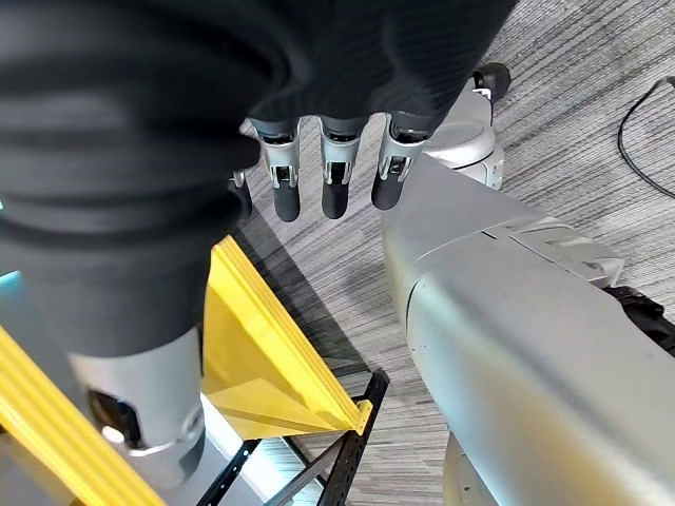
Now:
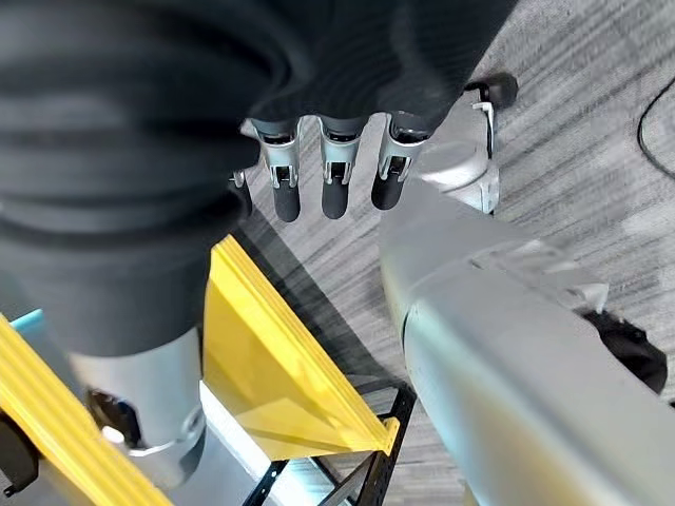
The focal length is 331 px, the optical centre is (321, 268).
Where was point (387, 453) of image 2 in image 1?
[359, 433]
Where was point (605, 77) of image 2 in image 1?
[595, 77]
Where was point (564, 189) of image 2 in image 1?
[545, 185]
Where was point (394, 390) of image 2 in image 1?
[369, 374]
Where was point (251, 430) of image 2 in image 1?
[224, 409]
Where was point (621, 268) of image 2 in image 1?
hidden
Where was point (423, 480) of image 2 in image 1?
[390, 460]
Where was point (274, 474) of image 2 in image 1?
[246, 453]
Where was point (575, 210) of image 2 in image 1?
[554, 206]
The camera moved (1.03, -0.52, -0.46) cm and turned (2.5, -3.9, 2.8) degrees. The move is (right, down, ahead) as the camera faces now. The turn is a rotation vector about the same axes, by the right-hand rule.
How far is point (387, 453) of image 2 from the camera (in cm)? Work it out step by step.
Same point in image 1: (359, 433)
Lens distortion: small
With the camera's turn undone = (359, 433) rotated by (-2.5, 3.9, -2.8) degrees = (392, 451)
Shift in x = 392 - 387 = 5 px, too small to triangulate
Depth ≈ 69.9 cm
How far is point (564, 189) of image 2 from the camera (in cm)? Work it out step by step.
Same point in image 1: (545, 185)
Lens distortion: small
With the camera's turn undone = (545, 185) rotated by (-2.5, 3.9, -2.8) degrees = (572, 185)
Shift in x = 572 - 564 = 8 px, too small to triangulate
Depth ≈ 52.3 cm
